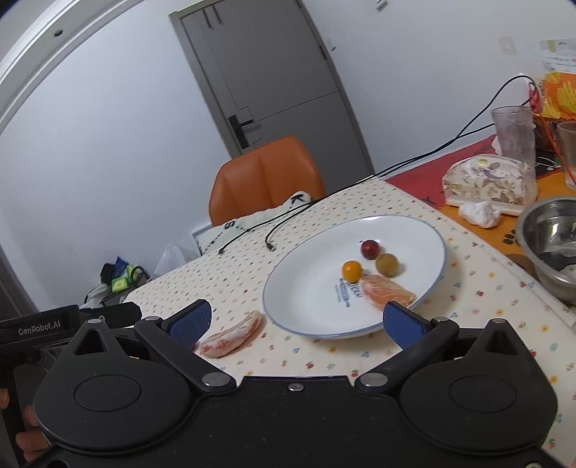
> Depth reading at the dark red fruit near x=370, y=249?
32.5 centimeters
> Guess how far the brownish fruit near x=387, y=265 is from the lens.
28.0 centimeters
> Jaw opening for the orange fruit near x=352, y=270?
2.6 centimeters
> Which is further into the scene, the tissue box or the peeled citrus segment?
The tissue box
